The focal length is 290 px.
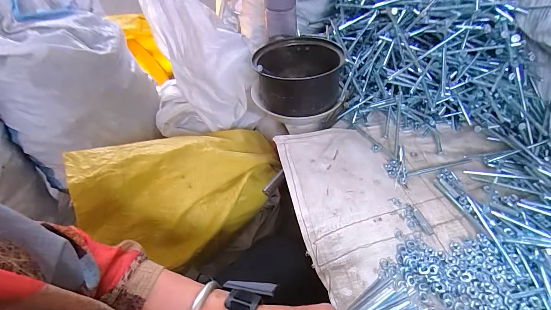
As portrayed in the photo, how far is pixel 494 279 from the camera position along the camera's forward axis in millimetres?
349

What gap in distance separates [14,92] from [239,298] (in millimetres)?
437

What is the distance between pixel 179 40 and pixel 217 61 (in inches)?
3.49

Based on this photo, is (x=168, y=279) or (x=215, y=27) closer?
(x=168, y=279)

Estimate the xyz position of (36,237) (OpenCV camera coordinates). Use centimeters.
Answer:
(-18.4, 6.4, 23.6)

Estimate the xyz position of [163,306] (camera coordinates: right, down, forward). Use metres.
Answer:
(-0.117, 0.159, 0.308)

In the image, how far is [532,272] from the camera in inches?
14.05

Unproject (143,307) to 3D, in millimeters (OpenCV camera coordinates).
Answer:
(-136, 158, 305)

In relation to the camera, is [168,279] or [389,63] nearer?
[168,279]

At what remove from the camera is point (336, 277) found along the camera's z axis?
38.4 cm

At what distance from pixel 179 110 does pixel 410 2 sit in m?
0.48

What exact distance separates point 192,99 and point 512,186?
593 millimetres

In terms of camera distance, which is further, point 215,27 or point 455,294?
point 215,27

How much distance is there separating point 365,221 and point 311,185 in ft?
0.33

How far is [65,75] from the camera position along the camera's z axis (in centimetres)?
46.8

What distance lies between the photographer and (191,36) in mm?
555

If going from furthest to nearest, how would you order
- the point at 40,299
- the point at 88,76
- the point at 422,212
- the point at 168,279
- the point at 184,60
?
the point at 184,60, the point at 88,76, the point at 422,212, the point at 168,279, the point at 40,299

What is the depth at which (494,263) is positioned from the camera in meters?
0.36

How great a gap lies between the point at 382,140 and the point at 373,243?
8.87 inches

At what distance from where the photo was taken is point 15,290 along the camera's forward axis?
0.21 m

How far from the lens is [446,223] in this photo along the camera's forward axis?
0.42 m

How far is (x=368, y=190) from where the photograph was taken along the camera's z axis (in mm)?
460

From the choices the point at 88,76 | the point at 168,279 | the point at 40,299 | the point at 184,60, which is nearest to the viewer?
the point at 40,299
